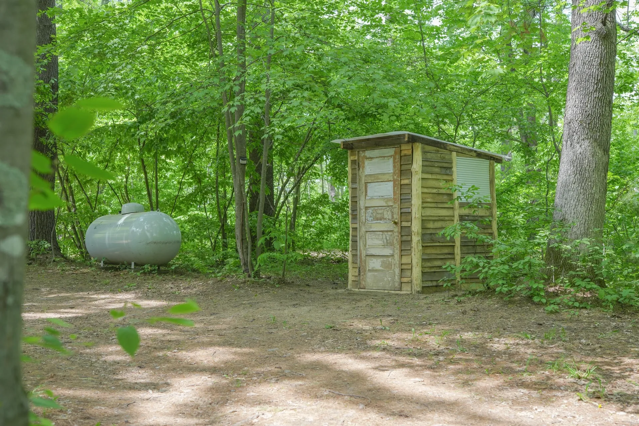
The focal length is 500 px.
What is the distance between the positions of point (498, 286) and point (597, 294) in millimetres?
1109

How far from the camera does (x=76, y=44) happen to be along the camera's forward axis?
9.21 meters

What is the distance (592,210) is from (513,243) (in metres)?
1.04

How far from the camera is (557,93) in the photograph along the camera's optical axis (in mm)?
10234

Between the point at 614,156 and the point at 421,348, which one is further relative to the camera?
the point at 614,156

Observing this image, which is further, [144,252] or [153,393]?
[144,252]

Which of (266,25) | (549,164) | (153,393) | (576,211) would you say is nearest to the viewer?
(153,393)

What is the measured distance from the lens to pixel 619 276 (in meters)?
6.19

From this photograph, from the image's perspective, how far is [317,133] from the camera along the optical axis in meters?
9.62

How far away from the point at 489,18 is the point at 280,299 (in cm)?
467

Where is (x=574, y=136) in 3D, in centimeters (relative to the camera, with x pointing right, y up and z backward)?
(333, 99, -657)

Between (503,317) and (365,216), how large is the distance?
327 cm

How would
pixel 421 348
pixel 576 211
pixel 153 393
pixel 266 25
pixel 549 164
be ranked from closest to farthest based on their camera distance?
1. pixel 153 393
2. pixel 421 348
3. pixel 576 211
4. pixel 266 25
5. pixel 549 164

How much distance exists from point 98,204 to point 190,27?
5.35 m

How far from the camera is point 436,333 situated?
510 cm

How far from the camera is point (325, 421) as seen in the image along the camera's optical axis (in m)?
2.87

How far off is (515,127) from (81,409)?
13.6 m

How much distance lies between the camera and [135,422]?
110 inches

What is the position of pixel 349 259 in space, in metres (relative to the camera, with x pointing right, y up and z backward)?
(0.52, -0.79, -8.64)

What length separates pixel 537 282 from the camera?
247 inches

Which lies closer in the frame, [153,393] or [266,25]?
[153,393]

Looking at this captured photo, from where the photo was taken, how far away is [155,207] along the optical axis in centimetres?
1249

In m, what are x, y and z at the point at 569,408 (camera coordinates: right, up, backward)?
(1.52, -1.19, -3.07)
